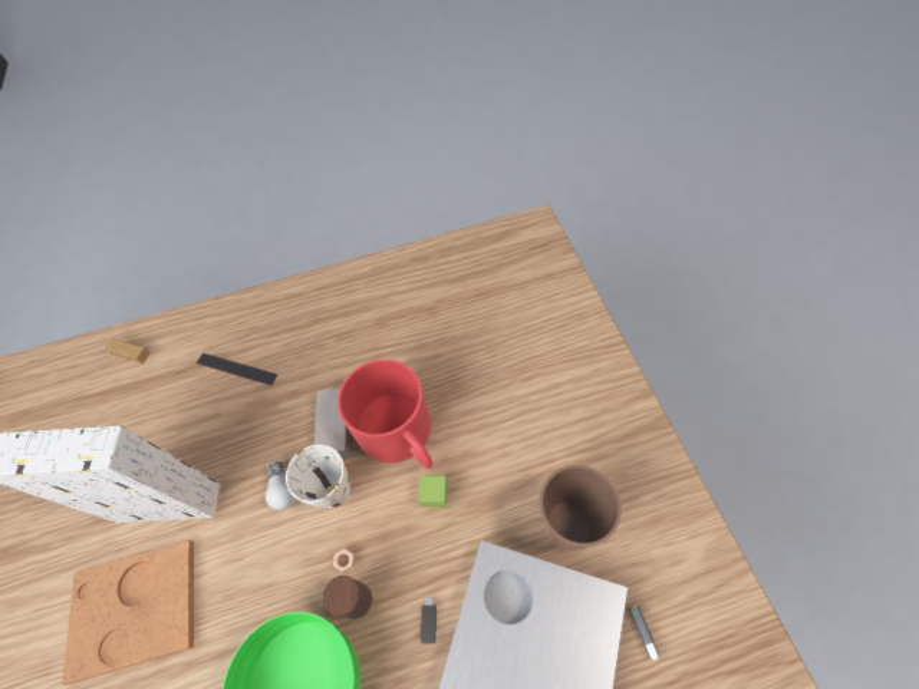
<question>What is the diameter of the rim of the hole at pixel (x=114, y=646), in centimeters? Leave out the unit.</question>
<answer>3</answer>
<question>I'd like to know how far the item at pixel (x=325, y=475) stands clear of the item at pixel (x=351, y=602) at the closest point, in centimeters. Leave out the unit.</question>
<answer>7</answer>
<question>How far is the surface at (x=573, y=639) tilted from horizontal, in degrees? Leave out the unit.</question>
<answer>0</answer>
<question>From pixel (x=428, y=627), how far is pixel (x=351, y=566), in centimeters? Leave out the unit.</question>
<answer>10</answer>
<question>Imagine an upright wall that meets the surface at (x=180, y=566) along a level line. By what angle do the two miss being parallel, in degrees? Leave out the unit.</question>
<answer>90</answer>
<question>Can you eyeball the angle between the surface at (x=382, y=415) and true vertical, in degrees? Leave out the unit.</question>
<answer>90</answer>
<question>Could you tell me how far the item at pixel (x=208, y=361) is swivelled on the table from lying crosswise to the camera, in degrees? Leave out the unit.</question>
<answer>18</answer>
